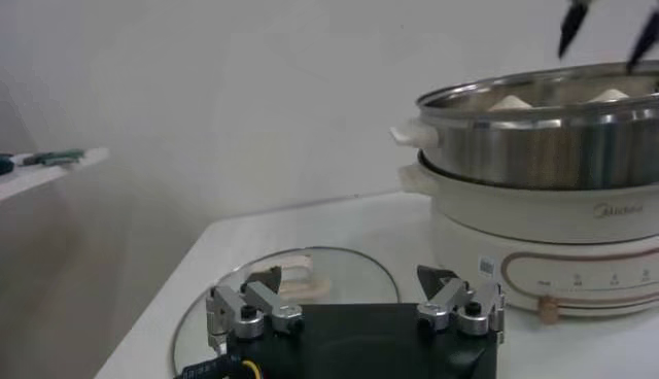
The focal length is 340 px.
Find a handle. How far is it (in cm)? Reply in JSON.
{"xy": [415, 134], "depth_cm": 37.3}
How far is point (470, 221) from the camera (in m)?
0.364
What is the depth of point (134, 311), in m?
0.842
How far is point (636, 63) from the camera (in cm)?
41.0
